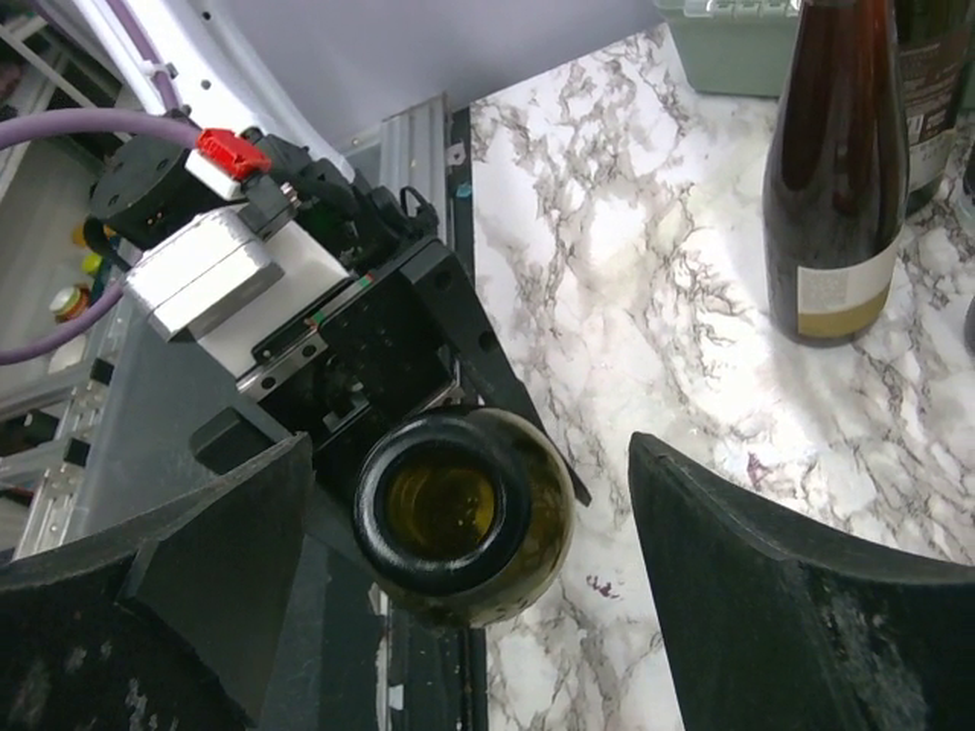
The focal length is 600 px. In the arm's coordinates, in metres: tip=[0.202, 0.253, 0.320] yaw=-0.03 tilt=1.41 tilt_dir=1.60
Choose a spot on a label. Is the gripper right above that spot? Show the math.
Label: pixel (841, 300)
Where the gripper would land: (510, 483)
Error right in the image ≈ 0.147 m
Error up in the image ≈ 0.162 m
Image right, in the arm's axes = (cos(yaw), sin(yaw)) = (cos(-0.03), sin(-0.03)) = (1.000, -0.030)
Image up, in the arm's axes = (-sin(yaw), cos(yaw)) = (0.030, 1.000)
Move = error right × image right + error up × image up = 0.147 × (1.000, -0.030) + 0.162 × (0.030, 1.000) = (0.152, 0.158) m
Goal = tip + move = (0.202, 0.253) + (0.152, 0.158) = (0.354, 0.411) m
Distance to move = √(0.152² + 0.158²) = 0.219 m
Lined up (within 0.02 m)? 0.219 ≥ 0.02, so no
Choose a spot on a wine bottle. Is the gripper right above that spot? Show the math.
Wine bottle: pixel (933, 26)
Where the gripper would land: (510, 483)
Error right in the image ≈ 0.210 m
Error up in the image ≈ 0.257 m
Image right, in the arm's axes = (cos(yaw), sin(yaw)) = (cos(-0.03), sin(-0.03)) = (1.000, -0.030)
Image up, in the arm's axes = (-sin(yaw), cos(yaw)) = (0.030, 1.000)
Move = error right × image right + error up × image up = 0.210 × (1.000, -0.030) + 0.257 × (0.030, 1.000) = (0.218, 0.251) m
Goal = tip + move = (0.202, 0.253) + (0.218, 0.251) = (0.420, 0.504) m
Distance to move = √(0.218² + 0.251²) = 0.332 m
Lined up (within 0.02 m)? 0.332 ≥ 0.02, so no
